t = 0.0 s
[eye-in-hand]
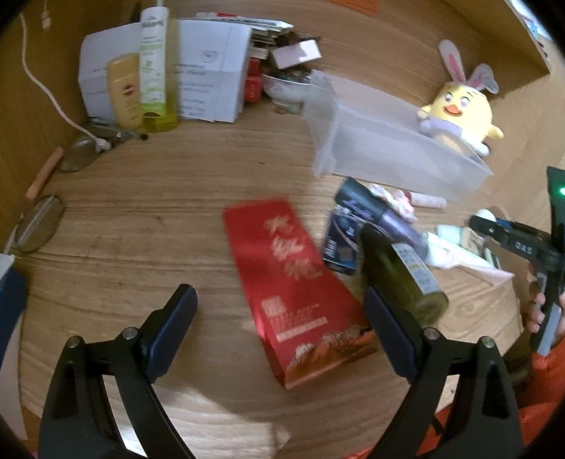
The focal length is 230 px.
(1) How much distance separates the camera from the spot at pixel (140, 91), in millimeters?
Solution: 185 millimetres
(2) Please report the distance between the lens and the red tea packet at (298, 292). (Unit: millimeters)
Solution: 125 millimetres
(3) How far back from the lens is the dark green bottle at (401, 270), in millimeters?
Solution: 121 millimetres
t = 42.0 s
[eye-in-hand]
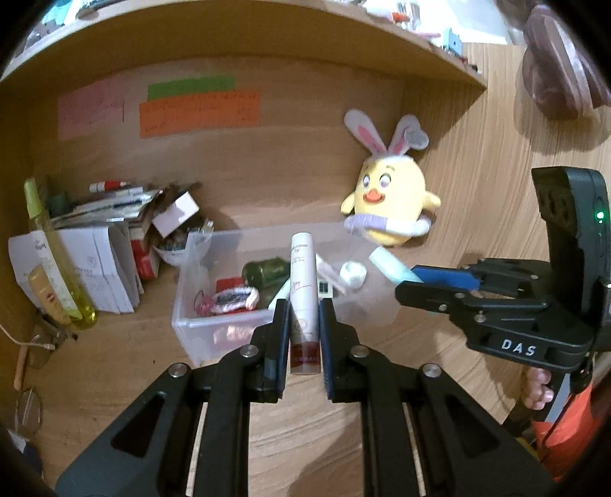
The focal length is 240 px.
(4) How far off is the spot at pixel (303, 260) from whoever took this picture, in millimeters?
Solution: 136 millimetres
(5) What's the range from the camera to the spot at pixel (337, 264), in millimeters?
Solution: 395 millimetres
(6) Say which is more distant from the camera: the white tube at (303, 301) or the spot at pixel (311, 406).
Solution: the spot at pixel (311, 406)
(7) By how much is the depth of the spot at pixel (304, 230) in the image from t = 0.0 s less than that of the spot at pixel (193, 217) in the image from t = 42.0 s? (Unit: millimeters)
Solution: 208 millimetres
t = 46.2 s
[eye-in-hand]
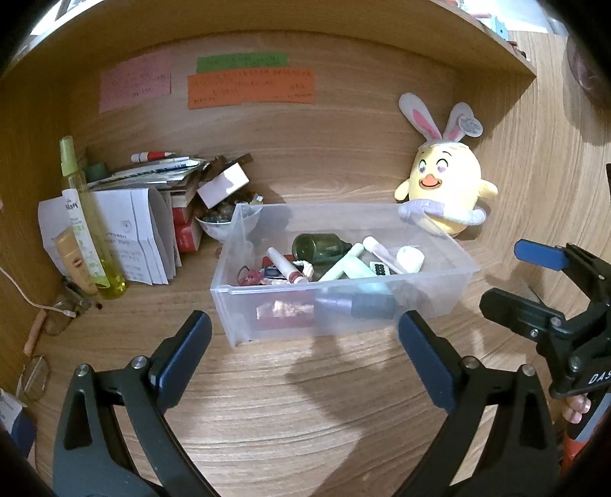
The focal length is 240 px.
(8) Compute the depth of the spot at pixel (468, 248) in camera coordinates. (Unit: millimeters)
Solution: 363 millimetres
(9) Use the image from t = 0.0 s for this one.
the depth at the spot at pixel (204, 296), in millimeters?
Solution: 127 millimetres
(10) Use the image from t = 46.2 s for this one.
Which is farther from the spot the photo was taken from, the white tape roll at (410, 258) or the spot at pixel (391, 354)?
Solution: the white tape roll at (410, 258)
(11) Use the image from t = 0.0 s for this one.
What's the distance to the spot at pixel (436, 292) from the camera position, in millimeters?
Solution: 106 millimetres
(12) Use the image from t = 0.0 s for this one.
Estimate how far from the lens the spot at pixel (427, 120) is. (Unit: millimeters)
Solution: 308 millimetres
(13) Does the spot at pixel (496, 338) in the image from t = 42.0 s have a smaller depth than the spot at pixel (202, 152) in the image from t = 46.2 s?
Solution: yes
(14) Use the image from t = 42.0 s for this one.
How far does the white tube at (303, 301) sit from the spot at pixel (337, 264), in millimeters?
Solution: 282 millimetres
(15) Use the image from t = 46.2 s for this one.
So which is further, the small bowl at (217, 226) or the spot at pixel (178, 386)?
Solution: the small bowl at (217, 226)
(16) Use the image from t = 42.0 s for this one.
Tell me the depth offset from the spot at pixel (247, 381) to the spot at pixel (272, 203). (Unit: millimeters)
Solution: 379 millimetres
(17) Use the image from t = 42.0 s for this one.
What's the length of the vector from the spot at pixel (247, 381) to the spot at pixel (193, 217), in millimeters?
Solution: 356 millimetres
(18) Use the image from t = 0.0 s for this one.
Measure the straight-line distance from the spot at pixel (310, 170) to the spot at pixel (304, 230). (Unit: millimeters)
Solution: 92 millimetres
